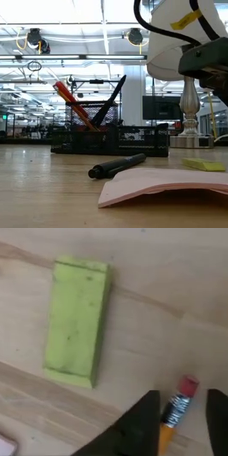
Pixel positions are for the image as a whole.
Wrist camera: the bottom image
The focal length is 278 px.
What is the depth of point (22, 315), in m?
0.09
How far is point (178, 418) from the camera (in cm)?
9.2
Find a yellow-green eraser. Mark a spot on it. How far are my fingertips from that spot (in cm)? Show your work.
Where the fingertips would meet: at (182, 400), depth ≈ 10.9 cm
Yellow-green eraser: at (78, 318), depth ≈ 8.6 cm
Forward = object depth - fingertip depth = 8.6 - 10.9 = -2.3 cm
Right of the fingertips ≈ -3.5 cm
Down from the fingertips ≈ -2.9 cm
Total distance = sqrt(forward^2 + right^2 + down^2) = sqrt((-2.3)^2 + (-3.5)^2 + (-2.9)^2) = 5.1 cm
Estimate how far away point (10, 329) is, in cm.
9.0
